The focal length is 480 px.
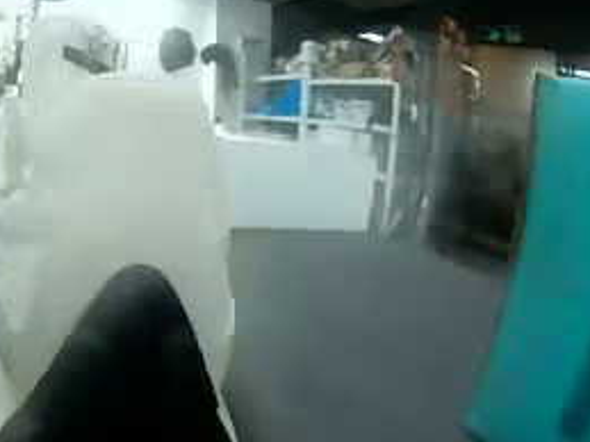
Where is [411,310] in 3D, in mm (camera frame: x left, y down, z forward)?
(-92, 63, 360)

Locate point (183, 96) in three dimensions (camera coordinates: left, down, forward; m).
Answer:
(0.026, -0.032, 0.117)

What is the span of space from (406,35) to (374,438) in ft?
12.355

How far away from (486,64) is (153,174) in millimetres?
4879

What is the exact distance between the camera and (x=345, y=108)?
4044 millimetres

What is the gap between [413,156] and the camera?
3.626 metres

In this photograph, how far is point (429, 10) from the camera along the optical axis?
4328 mm

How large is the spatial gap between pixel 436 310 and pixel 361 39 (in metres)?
3.844

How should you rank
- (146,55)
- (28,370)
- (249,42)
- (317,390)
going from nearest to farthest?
(28,370) < (317,390) < (146,55) < (249,42)

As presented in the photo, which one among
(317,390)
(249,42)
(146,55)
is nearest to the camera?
(317,390)

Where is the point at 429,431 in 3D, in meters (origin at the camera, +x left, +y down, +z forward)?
(-0.067, 0.088, 0.199)

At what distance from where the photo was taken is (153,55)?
482.6 cm

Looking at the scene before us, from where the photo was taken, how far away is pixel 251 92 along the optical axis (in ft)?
17.726

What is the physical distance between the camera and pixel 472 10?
13.008 ft

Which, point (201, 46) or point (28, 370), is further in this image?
point (201, 46)

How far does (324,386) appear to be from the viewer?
8.73 inches

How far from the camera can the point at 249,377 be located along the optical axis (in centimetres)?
21.7

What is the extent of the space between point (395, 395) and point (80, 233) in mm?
179

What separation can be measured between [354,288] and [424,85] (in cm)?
343.5

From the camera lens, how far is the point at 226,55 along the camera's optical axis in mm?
5096

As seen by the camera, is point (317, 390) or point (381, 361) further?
point (381, 361)

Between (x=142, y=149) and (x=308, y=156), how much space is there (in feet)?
1.548

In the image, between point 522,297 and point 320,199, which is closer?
point 522,297
